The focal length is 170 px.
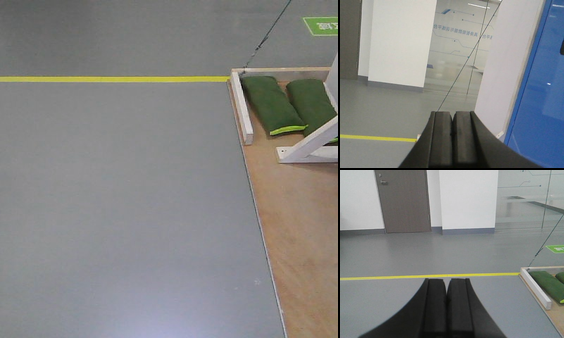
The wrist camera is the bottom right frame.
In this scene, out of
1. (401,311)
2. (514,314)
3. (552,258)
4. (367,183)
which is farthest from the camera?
(367,183)

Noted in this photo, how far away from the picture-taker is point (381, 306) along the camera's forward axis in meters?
1.453

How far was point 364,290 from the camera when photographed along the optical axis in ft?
5.530

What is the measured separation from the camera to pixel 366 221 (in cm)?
334.9

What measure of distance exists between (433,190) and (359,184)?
4.291ft

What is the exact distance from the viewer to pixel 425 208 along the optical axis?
128.02 inches

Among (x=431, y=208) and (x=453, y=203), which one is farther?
(x=431, y=208)

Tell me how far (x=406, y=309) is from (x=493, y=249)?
244.9cm

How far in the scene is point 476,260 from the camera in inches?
85.67

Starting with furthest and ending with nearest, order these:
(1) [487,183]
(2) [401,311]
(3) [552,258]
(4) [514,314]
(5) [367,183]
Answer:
(5) [367,183] > (1) [487,183] > (3) [552,258] > (4) [514,314] > (2) [401,311]

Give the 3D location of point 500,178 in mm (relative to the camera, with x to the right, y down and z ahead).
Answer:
(888, -1143, 2922)

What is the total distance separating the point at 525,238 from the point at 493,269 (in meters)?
1.191

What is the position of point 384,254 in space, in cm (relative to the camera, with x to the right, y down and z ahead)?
(-91.7, 10.2, 250.0)

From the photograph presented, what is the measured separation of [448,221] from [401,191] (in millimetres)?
1013

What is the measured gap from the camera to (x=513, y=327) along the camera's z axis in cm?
119.9

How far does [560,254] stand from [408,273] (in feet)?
6.300

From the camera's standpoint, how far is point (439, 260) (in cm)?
222.5

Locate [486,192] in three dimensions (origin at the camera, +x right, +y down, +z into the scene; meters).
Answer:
(0.646, -0.900, 2.907)

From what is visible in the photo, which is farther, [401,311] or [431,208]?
[431,208]

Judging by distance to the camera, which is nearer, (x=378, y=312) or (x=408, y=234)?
(x=378, y=312)

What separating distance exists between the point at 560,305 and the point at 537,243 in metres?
1.402

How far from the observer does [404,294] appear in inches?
63.06

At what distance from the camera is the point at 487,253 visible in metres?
2.344
